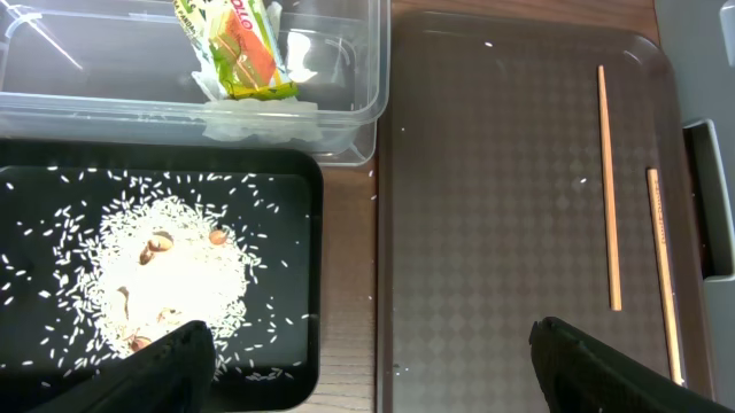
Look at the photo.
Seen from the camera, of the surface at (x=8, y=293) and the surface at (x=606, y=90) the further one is the surface at (x=606, y=90).
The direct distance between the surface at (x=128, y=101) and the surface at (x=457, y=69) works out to 27.5 cm.
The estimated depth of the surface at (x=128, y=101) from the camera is 21.5 cm.
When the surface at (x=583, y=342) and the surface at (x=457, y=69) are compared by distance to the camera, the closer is the surface at (x=583, y=342).
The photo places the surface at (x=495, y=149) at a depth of 34.8 cm.
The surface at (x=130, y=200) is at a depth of 29.9 cm.
